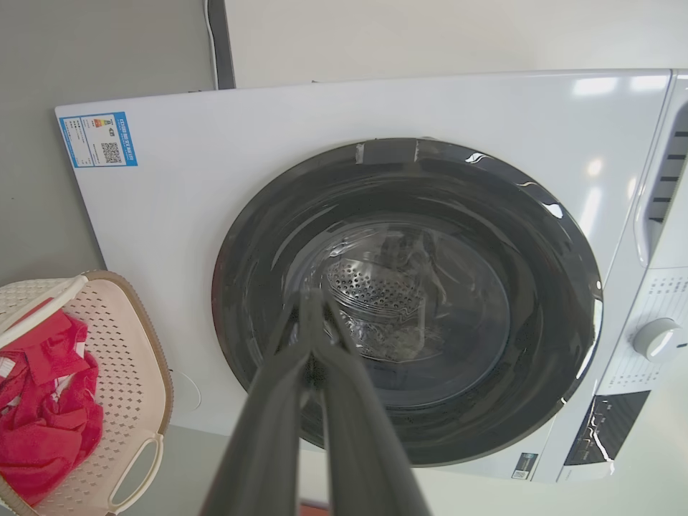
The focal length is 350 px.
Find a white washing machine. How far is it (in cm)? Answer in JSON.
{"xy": [505, 208], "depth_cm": 40.0}
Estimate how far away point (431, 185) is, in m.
0.414
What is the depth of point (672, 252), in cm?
42.0
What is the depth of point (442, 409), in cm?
53.7
